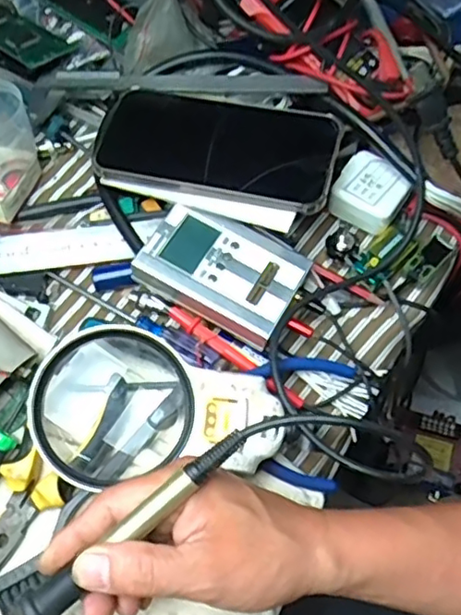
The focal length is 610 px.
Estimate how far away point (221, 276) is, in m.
0.404
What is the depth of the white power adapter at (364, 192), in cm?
43.9
